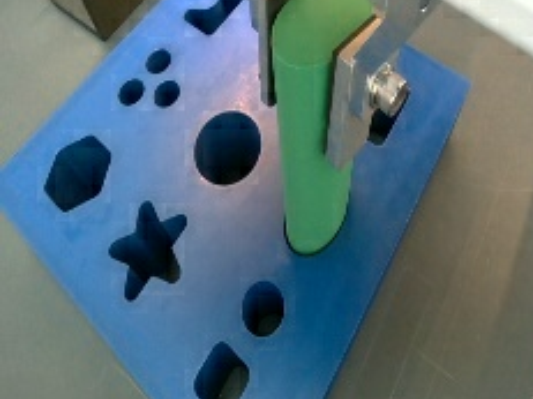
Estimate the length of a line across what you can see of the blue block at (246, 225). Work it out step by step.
True size: about 22.7 cm
Edge pixels: (51, 119), (371, 293)
Size in the image = sqrt((371 - 51)^2 + (293 - 119)^2) = 364 px
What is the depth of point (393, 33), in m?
0.101
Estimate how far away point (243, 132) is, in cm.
25.1
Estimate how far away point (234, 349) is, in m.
0.180
